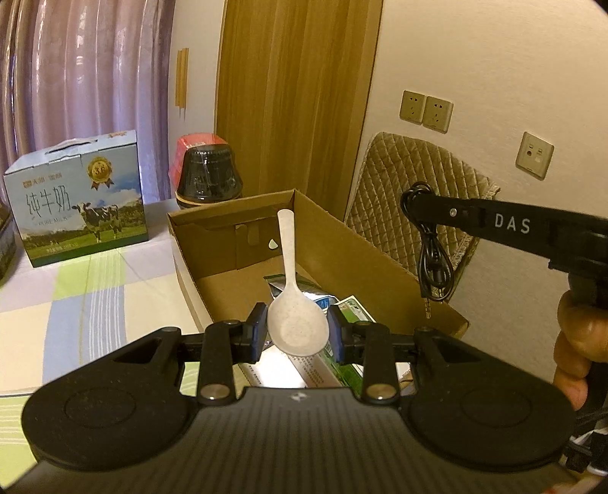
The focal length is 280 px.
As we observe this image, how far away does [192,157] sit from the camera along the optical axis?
1.489ft

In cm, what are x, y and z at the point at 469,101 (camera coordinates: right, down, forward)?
(43.3, -35.7, 55.9)

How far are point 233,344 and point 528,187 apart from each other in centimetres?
70.5

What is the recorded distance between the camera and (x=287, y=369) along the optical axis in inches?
10.30

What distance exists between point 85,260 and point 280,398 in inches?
21.41

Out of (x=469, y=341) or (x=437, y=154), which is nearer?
(x=437, y=154)

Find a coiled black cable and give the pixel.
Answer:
(433,262)

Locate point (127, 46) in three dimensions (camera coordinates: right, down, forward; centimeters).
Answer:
(-77.7, -88.3, 87.2)

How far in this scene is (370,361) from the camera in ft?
0.249

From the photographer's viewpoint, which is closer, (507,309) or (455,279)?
(507,309)

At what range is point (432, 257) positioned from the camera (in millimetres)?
182

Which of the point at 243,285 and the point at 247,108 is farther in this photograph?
the point at 247,108

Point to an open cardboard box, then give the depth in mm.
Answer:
[364,262], 357 mm

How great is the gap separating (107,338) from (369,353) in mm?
384

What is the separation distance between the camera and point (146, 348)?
3.13 inches

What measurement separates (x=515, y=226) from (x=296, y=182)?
0.788 meters

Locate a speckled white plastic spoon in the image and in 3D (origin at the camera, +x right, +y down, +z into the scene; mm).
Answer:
[294, 304], at (-3, 36, 160)

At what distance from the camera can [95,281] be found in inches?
15.44

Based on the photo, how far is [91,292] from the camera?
371mm

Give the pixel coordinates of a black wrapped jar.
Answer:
[209,178]

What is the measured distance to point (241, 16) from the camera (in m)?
0.495

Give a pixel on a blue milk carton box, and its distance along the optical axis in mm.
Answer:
(79, 201), 383 mm

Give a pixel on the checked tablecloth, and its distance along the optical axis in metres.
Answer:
[91, 296], 0.363 metres
